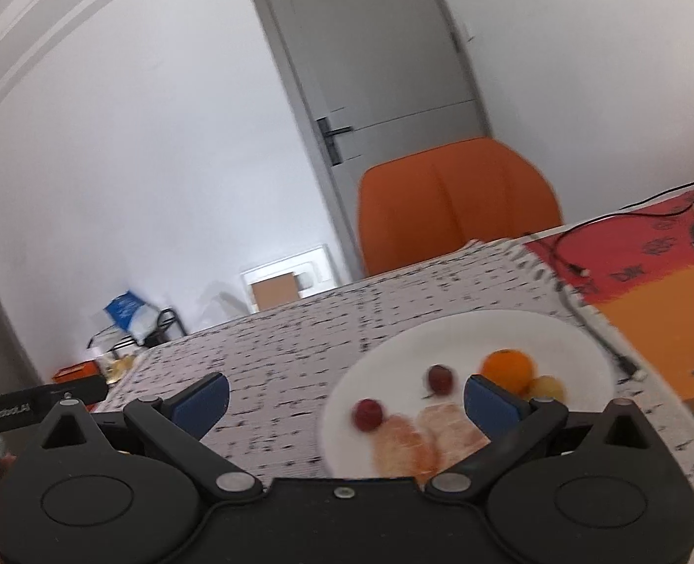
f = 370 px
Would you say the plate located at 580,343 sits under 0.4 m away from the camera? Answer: Yes.
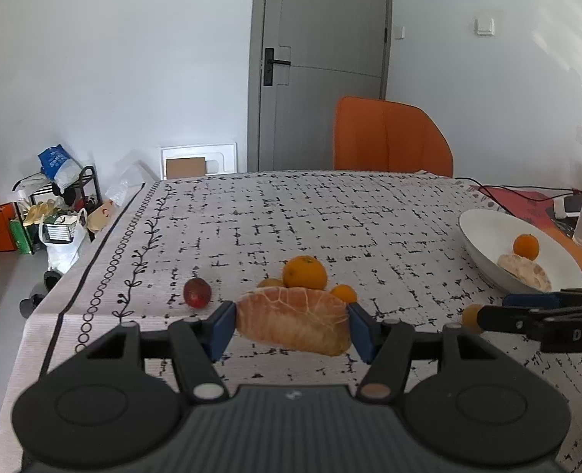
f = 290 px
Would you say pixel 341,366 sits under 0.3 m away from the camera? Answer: Yes.
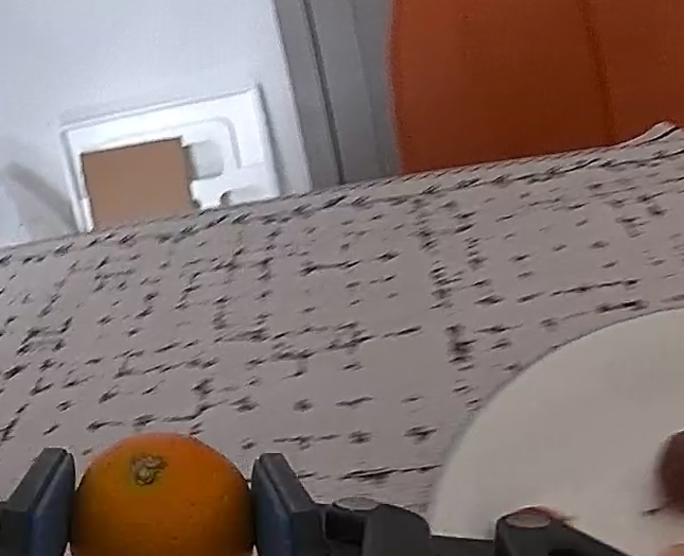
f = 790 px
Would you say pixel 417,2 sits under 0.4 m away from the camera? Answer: No.
